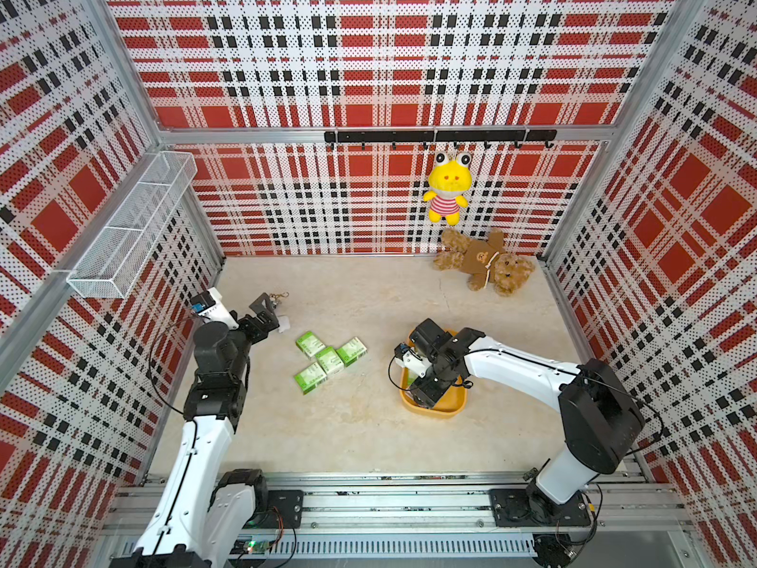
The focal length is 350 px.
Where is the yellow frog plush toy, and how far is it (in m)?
(446, 199), 0.999 m
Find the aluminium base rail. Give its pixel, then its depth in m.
(353, 518), 0.743 m
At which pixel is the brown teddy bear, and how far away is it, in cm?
(487, 262), 111.2 cm
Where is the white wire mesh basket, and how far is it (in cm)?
(109, 268), 69.7 cm
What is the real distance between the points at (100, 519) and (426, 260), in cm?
111.4
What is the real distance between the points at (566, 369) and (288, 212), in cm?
92.9
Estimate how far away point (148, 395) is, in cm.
88.8
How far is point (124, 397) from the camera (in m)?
0.805
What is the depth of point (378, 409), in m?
0.899
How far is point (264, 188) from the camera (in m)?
1.072
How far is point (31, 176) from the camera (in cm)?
58.8
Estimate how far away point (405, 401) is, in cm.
84.7
